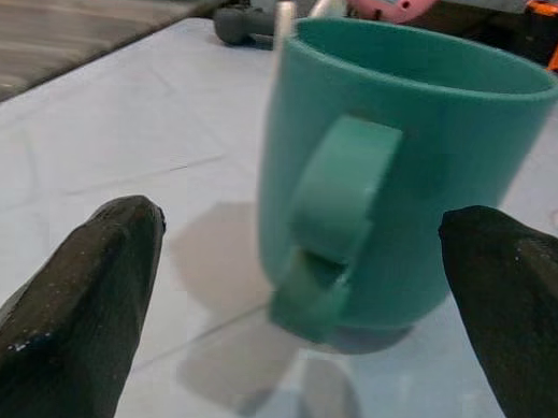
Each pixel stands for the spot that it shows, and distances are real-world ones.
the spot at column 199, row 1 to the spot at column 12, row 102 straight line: 43cm
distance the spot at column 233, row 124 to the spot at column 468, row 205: 21cm
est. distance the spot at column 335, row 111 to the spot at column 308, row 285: 4cm
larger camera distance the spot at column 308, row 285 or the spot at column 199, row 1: the spot at column 199, row 1
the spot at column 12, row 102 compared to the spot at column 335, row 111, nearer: the spot at column 335, row 111
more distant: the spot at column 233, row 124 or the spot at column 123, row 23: the spot at column 123, row 23
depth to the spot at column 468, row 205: 11cm
